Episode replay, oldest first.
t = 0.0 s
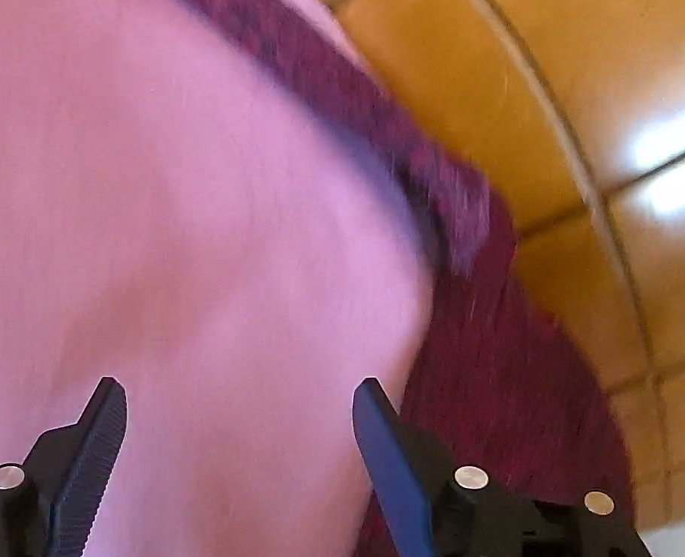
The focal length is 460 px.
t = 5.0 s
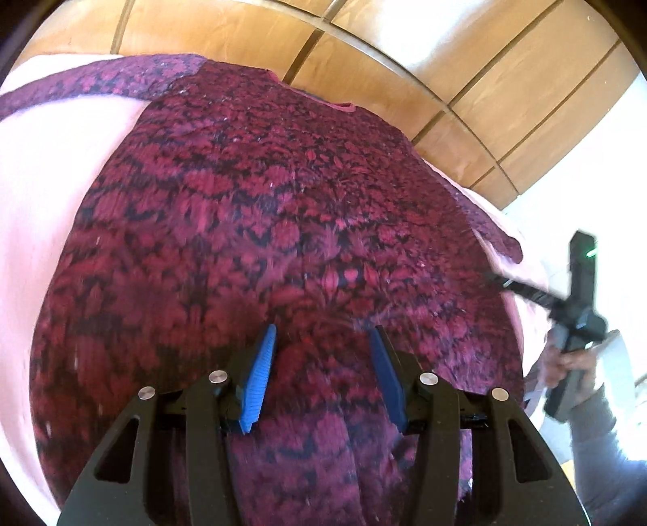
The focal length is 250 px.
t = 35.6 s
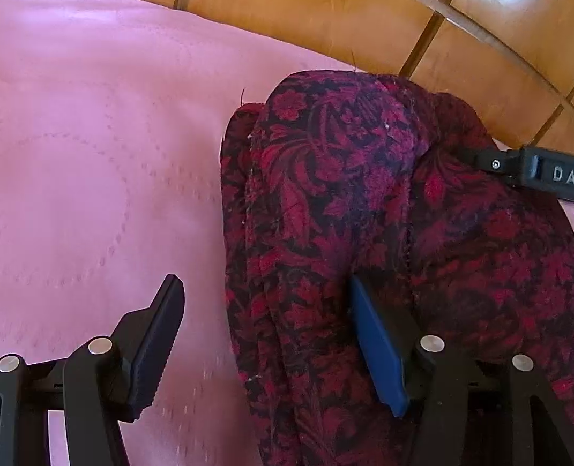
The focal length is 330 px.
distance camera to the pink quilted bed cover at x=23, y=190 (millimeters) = 141
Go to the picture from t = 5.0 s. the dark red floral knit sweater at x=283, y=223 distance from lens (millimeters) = 142
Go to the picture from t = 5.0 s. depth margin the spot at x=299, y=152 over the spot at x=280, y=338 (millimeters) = 83
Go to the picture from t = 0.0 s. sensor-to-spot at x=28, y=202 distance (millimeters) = 124
